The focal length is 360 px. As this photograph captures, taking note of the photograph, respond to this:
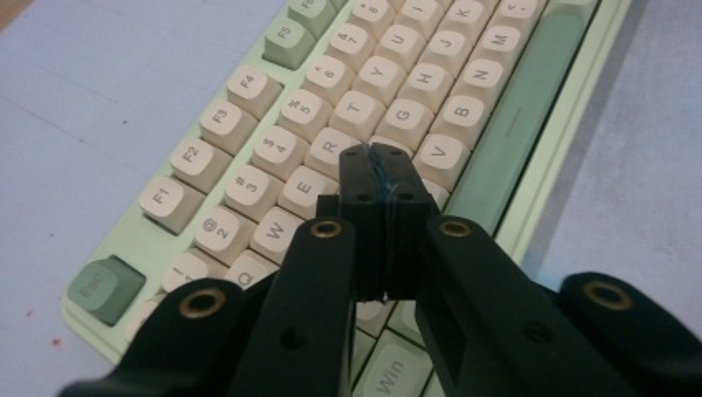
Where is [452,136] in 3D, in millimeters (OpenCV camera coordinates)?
(37, -23, 132)

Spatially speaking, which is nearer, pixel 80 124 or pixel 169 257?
pixel 169 257

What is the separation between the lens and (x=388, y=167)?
3.88 inches

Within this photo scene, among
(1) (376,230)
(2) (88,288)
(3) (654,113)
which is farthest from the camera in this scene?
(3) (654,113)

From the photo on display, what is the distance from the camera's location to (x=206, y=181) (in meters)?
0.138

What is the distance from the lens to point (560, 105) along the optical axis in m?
0.135

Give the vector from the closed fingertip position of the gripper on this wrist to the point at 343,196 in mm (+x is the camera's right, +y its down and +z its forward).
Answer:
(-7, 4, -20)

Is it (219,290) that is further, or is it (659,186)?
(659,186)

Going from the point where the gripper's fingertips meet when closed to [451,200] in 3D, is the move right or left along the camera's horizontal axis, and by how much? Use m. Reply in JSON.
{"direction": "right", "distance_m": 0.030}

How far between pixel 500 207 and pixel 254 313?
0.089 metres

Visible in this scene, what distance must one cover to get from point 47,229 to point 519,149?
0.229 meters

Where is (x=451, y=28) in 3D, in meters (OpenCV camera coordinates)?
(0.042, -0.072, 0.150)

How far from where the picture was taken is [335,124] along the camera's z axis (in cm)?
14.1

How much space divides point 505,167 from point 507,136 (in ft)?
0.040

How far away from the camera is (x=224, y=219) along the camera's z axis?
12.8cm

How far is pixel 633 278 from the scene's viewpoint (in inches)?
4.95

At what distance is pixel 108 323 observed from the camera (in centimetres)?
12.6

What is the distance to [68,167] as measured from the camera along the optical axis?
203 mm

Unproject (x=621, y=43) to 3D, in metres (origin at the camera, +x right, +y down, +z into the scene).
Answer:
(0.124, -0.072, 0.164)

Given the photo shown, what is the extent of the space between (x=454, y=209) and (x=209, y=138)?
0.322 ft

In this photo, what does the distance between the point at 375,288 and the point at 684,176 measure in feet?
0.438

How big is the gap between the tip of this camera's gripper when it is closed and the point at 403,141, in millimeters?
34

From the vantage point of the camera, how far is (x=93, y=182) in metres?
0.195

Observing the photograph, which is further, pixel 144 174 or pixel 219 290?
pixel 144 174

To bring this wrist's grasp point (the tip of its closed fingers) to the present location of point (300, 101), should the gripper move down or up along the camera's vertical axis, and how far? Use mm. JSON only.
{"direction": "up", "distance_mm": 34}

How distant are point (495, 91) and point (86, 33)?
0.279 m

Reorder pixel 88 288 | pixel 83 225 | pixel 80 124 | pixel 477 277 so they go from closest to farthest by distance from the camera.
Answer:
pixel 477 277 → pixel 88 288 → pixel 83 225 → pixel 80 124
